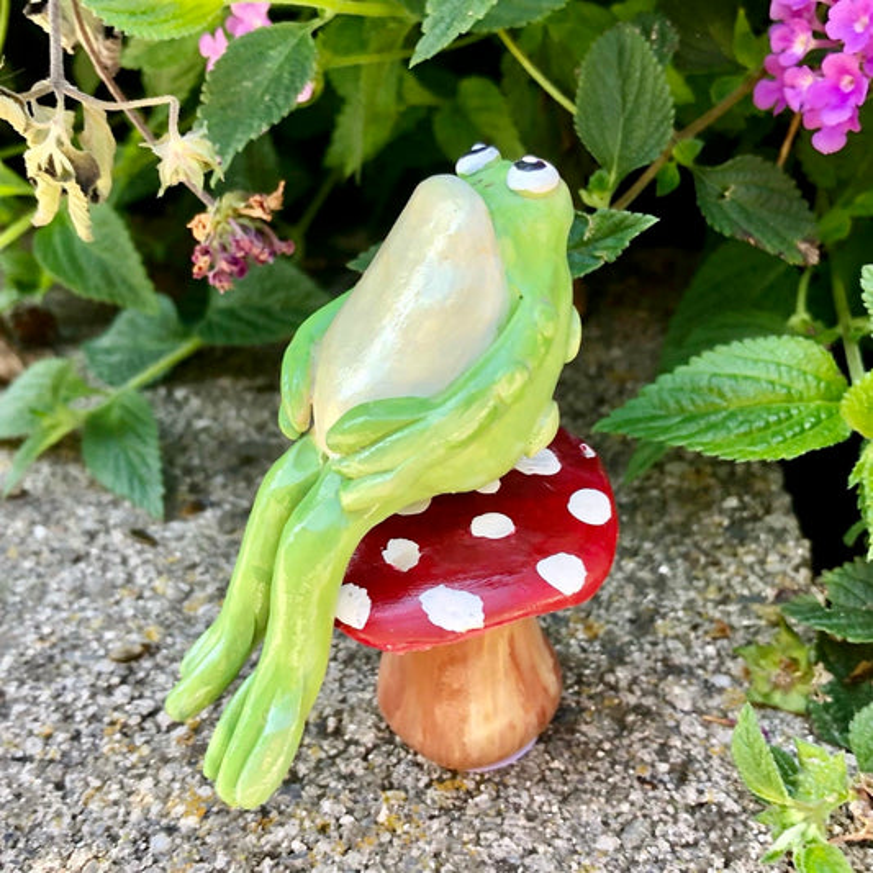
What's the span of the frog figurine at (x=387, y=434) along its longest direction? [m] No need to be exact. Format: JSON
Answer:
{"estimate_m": 0.10}
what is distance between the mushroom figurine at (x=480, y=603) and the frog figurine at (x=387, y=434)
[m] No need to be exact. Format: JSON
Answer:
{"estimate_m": 0.03}
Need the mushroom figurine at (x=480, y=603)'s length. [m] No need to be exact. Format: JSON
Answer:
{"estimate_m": 0.05}
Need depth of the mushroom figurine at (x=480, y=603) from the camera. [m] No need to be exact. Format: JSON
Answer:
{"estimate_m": 0.24}
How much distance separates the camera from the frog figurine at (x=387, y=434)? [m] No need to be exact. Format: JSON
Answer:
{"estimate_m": 0.23}
